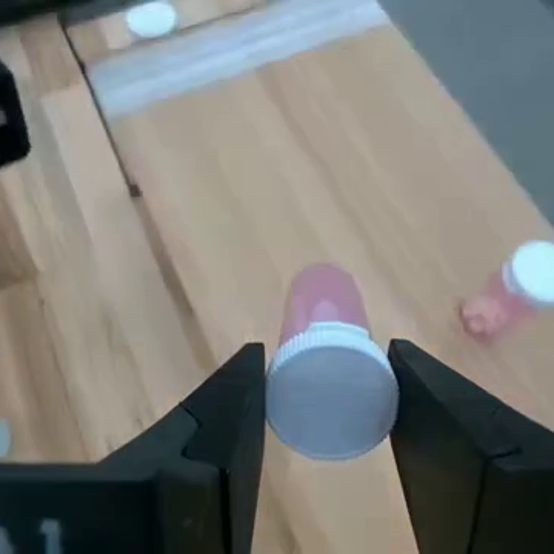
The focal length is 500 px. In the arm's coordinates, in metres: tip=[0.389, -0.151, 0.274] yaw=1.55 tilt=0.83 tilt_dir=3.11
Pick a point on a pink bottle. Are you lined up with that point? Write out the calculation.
Pink bottle: pixel (323, 362)
Where the gripper would land, going straight down: (321, 365)
Offset right in the picture ~ -0.002 m
Offset up in the picture ~ -0.006 m
Picture right, in the arm's axes = (cos(yaw), sin(yaw)) = (cos(1.55), sin(1.55)) = (0.021, 1.000)
Picture up, in the arm's axes = (-sin(yaw), cos(yaw)) = (-1.000, 0.021)
Move = offset right * picture right + offset up * picture up = -0.002 * (0.021, 1.000) + (-0.006) * (-1.000, 0.021) = (0.006, -0.002) m
Goal = tip + move = (0.389, -0.151) + (0.006, -0.002) = (0.395, -0.153) m
Length of the move = sqrt(0.006**2 + (-0.002)**2) = 0.006 m
Lined up (within 0.02 m)? 0.006 < 0.02, so yes
